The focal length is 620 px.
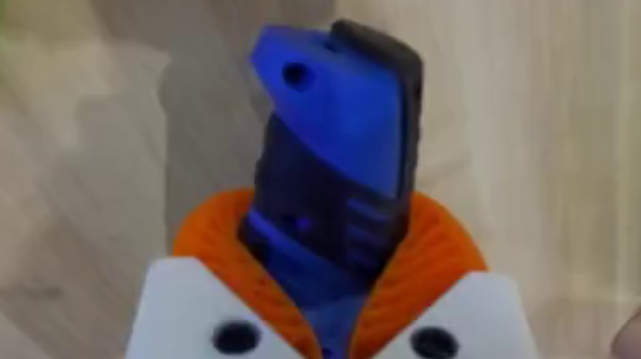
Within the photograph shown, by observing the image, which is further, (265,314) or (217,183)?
(217,183)

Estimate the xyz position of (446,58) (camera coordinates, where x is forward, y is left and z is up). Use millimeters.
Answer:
(286, -58, 56)

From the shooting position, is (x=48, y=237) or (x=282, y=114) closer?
(x=282, y=114)

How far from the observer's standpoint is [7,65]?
21.7cm

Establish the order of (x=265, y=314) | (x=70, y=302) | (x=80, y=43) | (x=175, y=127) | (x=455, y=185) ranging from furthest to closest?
(x=455, y=185), (x=70, y=302), (x=175, y=127), (x=80, y=43), (x=265, y=314)

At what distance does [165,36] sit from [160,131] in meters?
0.041

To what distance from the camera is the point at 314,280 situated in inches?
6.74

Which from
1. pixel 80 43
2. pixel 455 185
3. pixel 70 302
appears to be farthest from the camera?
pixel 455 185

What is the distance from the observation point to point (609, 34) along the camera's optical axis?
1.035 feet

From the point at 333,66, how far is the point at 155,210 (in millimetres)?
153

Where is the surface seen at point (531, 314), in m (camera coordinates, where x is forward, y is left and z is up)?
(0.436, -0.147, -0.094)

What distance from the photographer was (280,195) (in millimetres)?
167

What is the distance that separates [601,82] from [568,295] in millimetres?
174

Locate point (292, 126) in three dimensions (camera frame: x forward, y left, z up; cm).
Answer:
(15.9, 0.7, 1.4)

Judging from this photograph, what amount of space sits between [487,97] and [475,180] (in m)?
0.051

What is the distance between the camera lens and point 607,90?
33.7 cm

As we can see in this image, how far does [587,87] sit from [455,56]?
0.091 metres

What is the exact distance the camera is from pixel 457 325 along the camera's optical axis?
14.0 centimetres

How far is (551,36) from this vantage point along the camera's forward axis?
0.302 meters

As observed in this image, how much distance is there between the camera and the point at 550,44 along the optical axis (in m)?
0.305

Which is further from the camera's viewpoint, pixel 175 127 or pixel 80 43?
pixel 175 127

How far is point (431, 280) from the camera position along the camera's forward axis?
0.522ft

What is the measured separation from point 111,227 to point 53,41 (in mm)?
87
